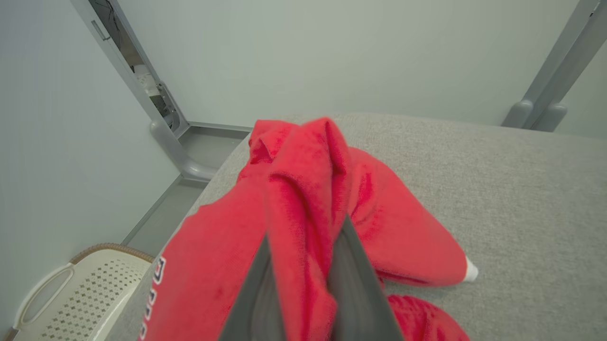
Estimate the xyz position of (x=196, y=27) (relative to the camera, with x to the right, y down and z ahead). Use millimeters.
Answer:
(-264, -338, 565)

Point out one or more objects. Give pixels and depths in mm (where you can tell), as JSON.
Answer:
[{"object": "red garment", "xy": [304, 180]}, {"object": "cream perforated basket", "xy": [70, 303], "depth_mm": 425}]

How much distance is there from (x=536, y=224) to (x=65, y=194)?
64.9cm

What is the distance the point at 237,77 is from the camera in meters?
0.638

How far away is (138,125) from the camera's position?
0.503m

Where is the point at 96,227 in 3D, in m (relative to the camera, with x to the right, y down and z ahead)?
(-0.422, 0.132, 0.457)

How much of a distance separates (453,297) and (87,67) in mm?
594

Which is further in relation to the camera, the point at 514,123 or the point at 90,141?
the point at 514,123

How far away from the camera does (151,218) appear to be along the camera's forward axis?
1.923 ft

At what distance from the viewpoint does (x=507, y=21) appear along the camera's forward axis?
1.272 feet

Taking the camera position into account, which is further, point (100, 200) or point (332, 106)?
point (332, 106)

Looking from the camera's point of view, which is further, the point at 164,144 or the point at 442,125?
the point at 164,144

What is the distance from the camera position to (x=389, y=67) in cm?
50.5

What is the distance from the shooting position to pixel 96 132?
1.394 feet

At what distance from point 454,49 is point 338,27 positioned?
233 mm

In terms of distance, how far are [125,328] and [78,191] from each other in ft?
1.239

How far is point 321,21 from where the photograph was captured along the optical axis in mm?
480

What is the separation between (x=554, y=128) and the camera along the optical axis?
48.5 centimetres
